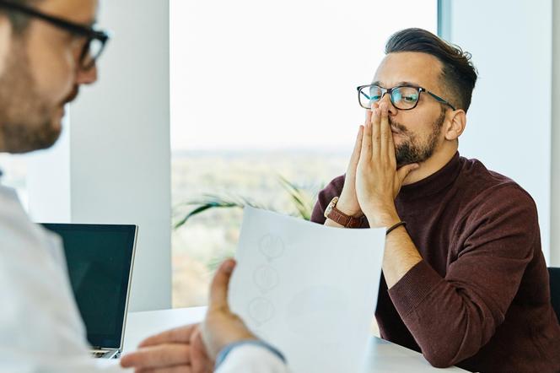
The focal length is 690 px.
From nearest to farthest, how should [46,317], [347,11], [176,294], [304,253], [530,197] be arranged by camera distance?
[46,317]
[304,253]
[530,197]
[176,294]
[347,11]

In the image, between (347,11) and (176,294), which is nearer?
(176,294)

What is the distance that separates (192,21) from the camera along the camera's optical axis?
8.62 feet

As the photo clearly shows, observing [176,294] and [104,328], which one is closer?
[104,328]

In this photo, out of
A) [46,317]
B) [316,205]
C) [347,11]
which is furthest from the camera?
[347,11]

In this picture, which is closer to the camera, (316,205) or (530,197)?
(530,197)

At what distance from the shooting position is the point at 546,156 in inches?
112

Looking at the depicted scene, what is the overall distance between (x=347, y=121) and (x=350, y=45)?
313mm

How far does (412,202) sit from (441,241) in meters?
0.14

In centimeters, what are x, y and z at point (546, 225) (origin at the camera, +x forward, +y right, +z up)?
(288, 111, -16)

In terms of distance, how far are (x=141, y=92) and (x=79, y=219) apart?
417 mm

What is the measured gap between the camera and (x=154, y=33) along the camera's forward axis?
208 cm

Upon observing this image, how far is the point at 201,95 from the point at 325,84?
1.72 ft

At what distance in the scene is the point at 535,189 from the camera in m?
2.88

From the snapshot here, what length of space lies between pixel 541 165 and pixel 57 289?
8.55 ft

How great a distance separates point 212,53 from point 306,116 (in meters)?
0.45

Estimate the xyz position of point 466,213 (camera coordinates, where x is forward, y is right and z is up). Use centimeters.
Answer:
(155, 42, -6)

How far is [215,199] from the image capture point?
2.64m

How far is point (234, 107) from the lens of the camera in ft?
8.89

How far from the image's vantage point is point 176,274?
2348 millimetres

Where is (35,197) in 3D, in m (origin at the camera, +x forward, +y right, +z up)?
(2.04, -0.72, -0.03)

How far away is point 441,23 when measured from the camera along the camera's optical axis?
311 centimetres

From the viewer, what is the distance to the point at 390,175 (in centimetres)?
164
